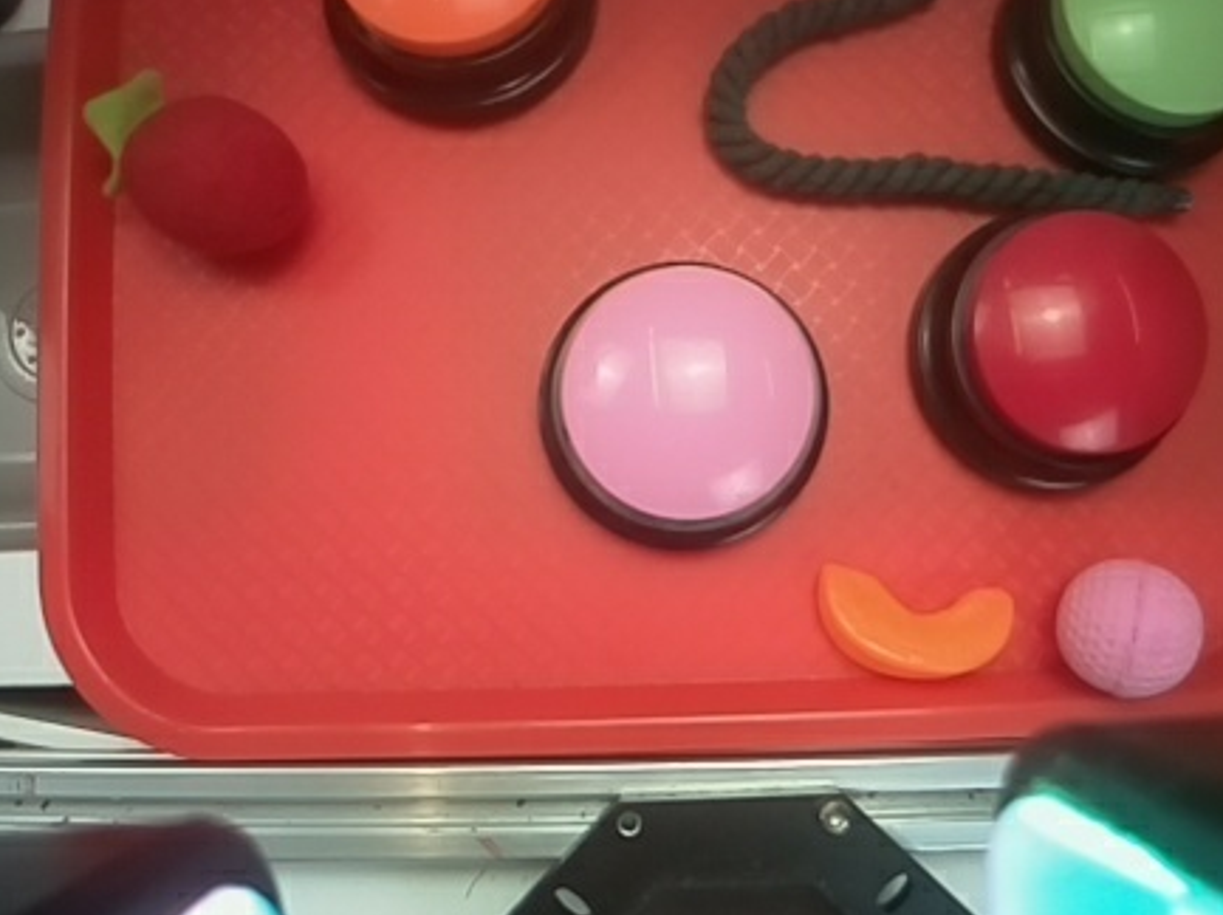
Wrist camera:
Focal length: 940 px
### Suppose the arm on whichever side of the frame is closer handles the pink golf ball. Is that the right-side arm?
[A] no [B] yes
[B] yes

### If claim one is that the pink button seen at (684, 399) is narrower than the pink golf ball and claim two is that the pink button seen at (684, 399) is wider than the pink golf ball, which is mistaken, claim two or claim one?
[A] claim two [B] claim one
[B] claim one

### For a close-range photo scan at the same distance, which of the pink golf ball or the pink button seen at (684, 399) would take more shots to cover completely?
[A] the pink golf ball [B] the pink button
[B] the pink button

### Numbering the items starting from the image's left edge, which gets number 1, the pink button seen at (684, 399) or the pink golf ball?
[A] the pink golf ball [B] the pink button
[B] the pink button

